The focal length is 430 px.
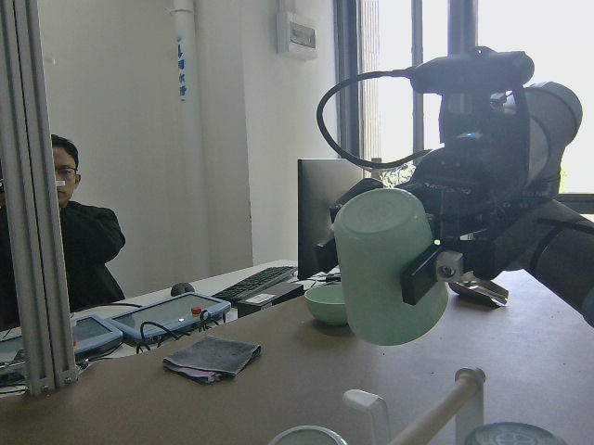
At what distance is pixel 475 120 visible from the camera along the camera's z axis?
32.9 cm

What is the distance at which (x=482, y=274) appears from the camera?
269 mm

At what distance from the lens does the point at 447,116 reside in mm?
340

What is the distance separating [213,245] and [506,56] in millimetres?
2557

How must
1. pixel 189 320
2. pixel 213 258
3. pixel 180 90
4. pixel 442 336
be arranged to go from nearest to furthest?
1. pixel 442 336
2. pixel 189 320
3. pixel 180 90
4. pixel 213 258

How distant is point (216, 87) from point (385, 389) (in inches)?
89.54

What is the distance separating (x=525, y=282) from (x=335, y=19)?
8.342 ft

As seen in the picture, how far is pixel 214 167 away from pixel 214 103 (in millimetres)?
379

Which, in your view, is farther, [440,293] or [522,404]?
[522,404]

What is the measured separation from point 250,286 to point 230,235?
47.46 inches

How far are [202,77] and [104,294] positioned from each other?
154.2cm

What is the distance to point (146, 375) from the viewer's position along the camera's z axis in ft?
2.281

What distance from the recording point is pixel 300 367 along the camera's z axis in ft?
2.306

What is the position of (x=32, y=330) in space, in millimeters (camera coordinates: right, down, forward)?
(-390, 155, 633)

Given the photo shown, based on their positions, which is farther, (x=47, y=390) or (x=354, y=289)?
(x=47, y=390)

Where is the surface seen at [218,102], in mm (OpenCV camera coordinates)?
(-468, -728, 2561)

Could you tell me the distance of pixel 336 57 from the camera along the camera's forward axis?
3.110 meters

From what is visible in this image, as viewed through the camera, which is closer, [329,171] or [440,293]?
[440,293]

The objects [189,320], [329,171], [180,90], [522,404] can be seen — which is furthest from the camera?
[180,90]

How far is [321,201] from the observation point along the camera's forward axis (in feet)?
3.952

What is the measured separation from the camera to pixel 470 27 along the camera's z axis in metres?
2.607

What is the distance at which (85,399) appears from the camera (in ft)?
2.051

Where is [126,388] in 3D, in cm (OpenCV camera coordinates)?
(-25.8, 24.8, 65.2)
